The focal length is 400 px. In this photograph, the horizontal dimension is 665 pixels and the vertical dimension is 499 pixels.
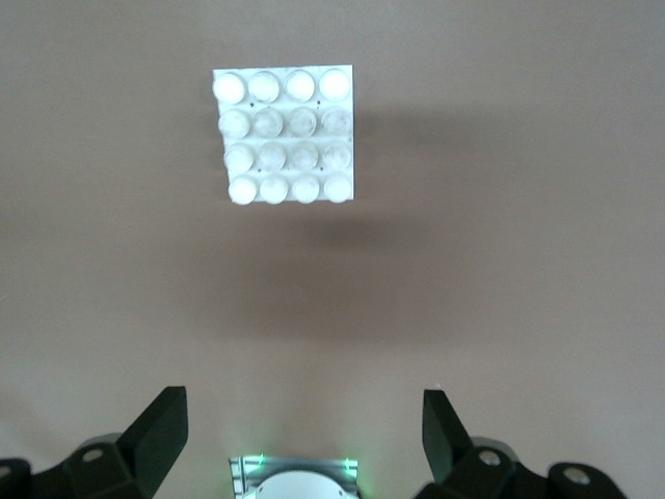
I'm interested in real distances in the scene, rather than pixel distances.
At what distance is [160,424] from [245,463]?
1.864 ft

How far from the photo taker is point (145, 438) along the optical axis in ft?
0.383

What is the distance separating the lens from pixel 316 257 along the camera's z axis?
458 millimetres

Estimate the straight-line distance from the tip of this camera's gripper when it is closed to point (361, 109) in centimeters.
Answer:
30.0

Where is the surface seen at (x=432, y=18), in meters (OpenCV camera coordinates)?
(0.086, -0.205, 0.351)

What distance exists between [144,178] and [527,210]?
40.7 cm

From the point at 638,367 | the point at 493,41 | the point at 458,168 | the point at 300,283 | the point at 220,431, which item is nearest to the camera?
the point at 493,41

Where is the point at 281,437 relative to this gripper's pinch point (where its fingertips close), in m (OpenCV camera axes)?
(-0.069, 0.214, 0.426)

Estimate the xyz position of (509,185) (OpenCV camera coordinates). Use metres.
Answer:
(0.181, -0.068, 0.415)

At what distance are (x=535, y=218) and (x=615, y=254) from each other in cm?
10.7

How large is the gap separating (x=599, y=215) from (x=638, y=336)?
0.606 feet

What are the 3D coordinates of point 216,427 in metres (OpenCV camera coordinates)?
(-0.174, 0.259, 0.585)

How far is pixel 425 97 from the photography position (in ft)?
1.247

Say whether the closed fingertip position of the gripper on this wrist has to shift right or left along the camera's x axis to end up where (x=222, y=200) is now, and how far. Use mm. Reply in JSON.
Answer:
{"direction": "left", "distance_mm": 110}

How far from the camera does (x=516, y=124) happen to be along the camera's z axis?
1.275 feet

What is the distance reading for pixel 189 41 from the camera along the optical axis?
1.195 feet

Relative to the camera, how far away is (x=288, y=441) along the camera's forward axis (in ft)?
1.950

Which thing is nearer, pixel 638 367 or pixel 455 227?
pixel 455 227

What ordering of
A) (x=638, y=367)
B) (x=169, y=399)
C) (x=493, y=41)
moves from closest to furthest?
(x=169, y=399) → (x=493, y=41) → (x=638, y=367)

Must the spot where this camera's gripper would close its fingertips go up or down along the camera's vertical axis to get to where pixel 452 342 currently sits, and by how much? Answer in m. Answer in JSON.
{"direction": "down", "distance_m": 0.055}

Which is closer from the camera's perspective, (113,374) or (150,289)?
(150,289)

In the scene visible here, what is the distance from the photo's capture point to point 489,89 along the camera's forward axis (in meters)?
0.376

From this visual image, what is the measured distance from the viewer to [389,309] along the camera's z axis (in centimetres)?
48.6

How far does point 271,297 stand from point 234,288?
4.6cm

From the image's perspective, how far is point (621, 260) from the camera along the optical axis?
45.0 cm

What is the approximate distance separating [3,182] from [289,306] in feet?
1.105

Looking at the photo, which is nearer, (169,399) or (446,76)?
(169,399)
